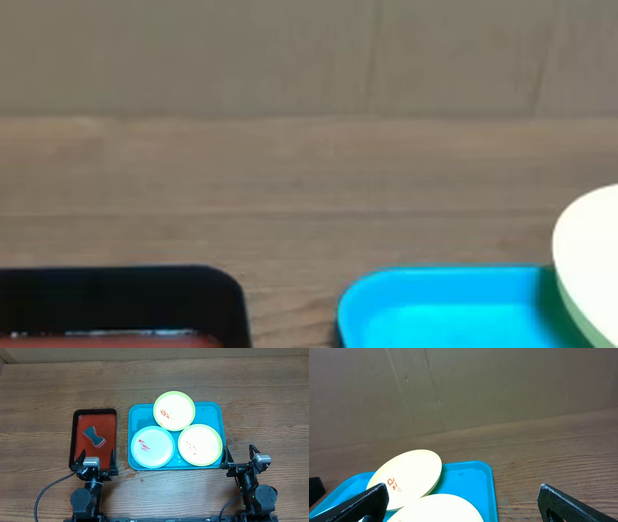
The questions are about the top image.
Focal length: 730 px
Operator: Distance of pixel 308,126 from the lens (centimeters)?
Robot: 61.0 cm
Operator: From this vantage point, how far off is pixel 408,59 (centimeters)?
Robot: 63.8 cm
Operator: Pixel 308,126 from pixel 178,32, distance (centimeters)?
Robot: 13.2 cm
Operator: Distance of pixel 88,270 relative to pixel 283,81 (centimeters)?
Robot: 33.0 cm
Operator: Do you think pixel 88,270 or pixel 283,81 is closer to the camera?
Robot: Pixel 88,270
